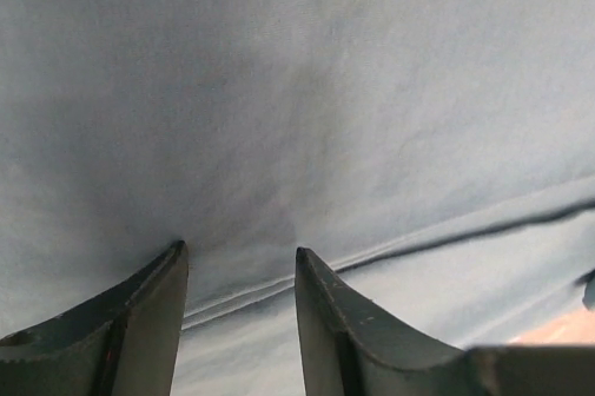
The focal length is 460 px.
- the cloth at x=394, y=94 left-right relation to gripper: Right.
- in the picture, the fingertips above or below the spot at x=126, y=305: Above.
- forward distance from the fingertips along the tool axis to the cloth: 4 cm.
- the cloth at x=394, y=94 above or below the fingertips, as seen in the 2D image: Above.
